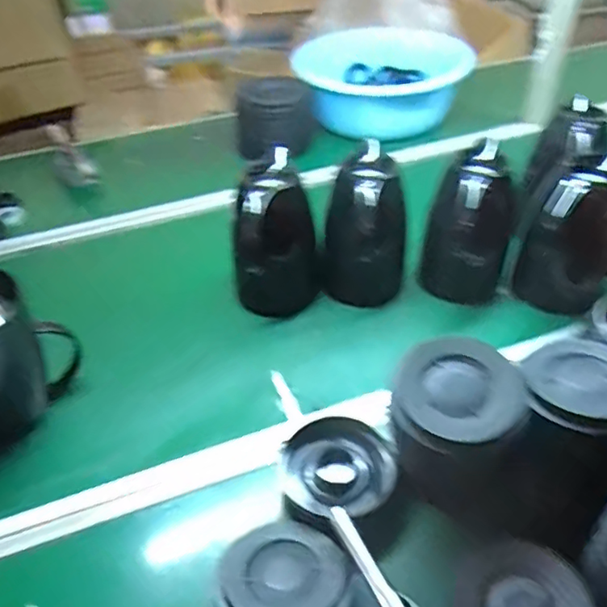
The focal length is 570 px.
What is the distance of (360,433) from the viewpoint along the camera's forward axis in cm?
64.0

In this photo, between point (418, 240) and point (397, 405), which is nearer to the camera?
point (397, 405)

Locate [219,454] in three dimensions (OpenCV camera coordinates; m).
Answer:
(-0.096, 0.174, 0.660)

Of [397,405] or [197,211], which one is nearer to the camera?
[397,405]

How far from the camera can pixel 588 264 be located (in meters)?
0.78

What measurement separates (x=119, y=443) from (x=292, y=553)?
270 mm

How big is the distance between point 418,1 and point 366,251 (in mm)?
1323

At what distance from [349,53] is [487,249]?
0.76 metres

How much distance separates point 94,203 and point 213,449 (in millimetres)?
651

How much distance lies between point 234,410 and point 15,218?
0.61 metres

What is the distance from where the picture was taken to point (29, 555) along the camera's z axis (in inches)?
22.89

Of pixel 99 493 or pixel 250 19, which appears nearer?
pixel 99 493

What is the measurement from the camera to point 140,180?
115.1 cm

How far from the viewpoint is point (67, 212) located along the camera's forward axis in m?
1.10

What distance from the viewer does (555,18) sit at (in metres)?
1.14

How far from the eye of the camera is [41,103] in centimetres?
176.1

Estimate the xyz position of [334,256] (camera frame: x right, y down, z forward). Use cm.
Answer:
(4.5, -6.8, 82.3)

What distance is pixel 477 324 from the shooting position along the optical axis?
32.39 inches

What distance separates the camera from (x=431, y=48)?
1.41 meters

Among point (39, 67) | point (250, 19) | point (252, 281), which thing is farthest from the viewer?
point (250, 19)

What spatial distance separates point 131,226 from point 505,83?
0.83 meters

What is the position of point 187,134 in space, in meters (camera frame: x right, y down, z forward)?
(-0.244, -0.356, 1.203)

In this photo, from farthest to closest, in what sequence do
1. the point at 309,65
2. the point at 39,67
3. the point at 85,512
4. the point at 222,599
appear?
the point at 39,67 > the point at 309,65 > the point at 85,512 > the point at 222,599
